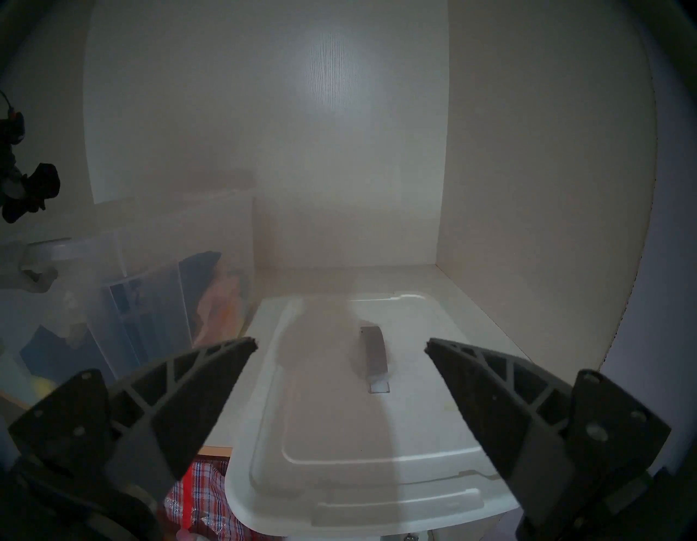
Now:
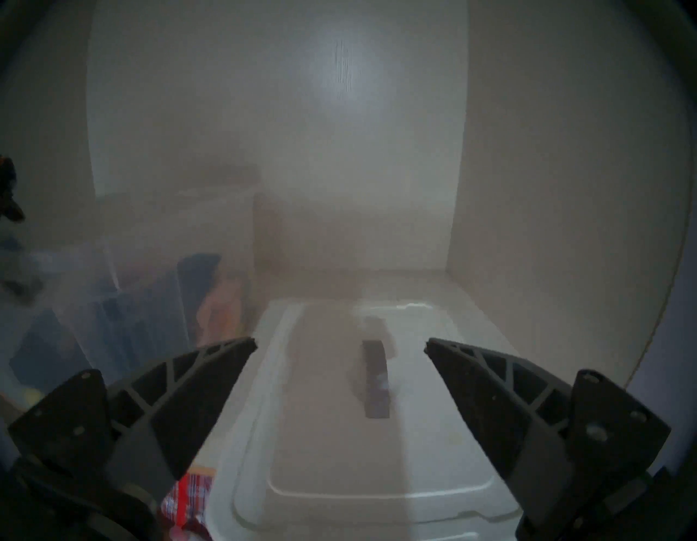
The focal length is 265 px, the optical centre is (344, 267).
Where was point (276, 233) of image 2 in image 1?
[272, 233]
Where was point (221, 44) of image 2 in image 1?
[215, 52]
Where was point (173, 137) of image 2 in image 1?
[169, 143]
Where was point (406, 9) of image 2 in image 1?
[391, 17]
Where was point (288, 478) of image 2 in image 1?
[300, 449]
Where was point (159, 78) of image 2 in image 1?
[155, 86]
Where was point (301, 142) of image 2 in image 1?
[294, 146]
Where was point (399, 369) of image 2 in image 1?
[395, 350]
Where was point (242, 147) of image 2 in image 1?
[237, 151]
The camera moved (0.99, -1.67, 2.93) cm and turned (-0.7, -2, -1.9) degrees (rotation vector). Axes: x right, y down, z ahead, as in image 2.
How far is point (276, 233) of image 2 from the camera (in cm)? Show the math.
In image 1: (272, 233)
Lens distortion: small
With the camera's turn undone = (272, 233) rotated by (0.7, 2, 1.9) degrees = (283, 228)
Disparity in x = 283 − 276 = 7 px, too small to triangulate
Estimated depth ≈ 66.1 cm
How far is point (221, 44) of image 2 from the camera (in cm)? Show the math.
In image 1: (215, 52)
Lens distortion: too large to triangulate
Estimated depth ≈ 49.8 cm
